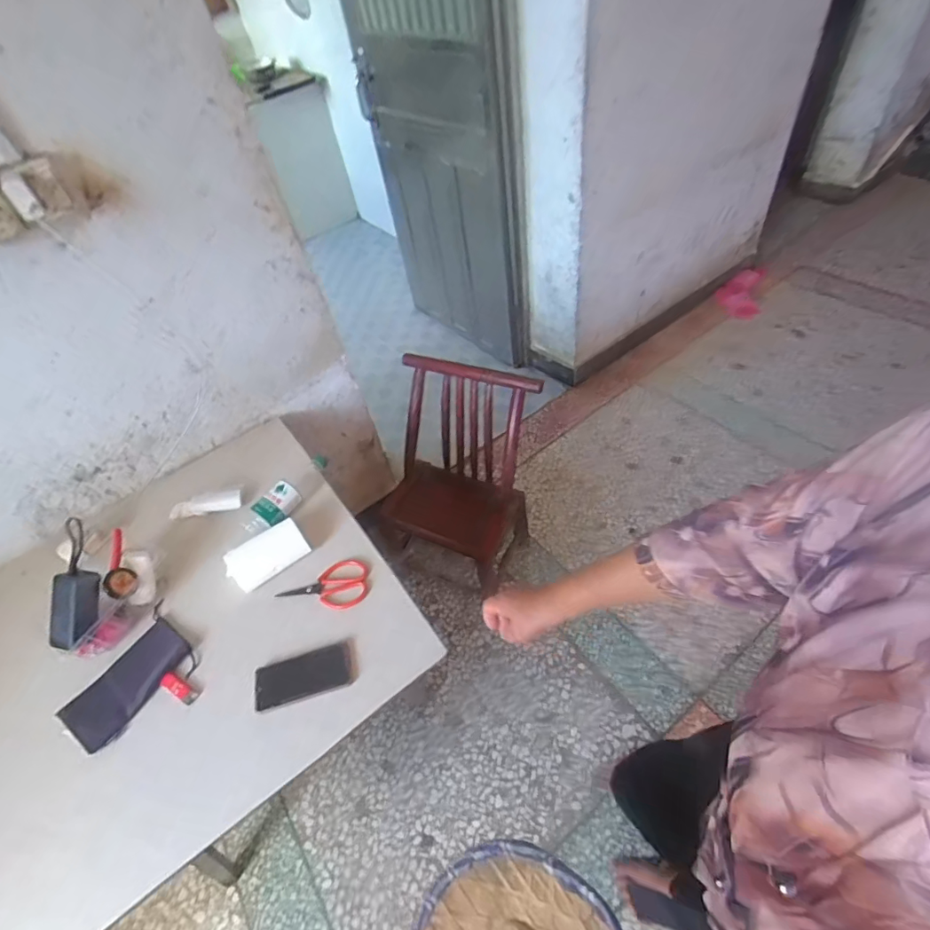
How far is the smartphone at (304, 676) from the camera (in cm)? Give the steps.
Edge pixels: (254, 691), (353, 661)
Physical span across the view ≈ 17.7 cm
Span in pixels = √((353 - 254)² + (691 - 661)²) = 103 px
Focal length ≈ 490 px
Distance from the camera = focal length · physical span / span in pixels = 490 · 17.7 / 103 = 84.2 cm
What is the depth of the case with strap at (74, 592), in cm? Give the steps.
Edge pixels: (79, 519), (70, 651)
Physical span across the view ≈ 23.5 cm
Span in pixels = √((79 - 70)² + (651 - 519)²) = 132 px
Distance from the camera = focal length · physical span / span in pixels = 490 · 23.5 / 132 = 87.2 cm
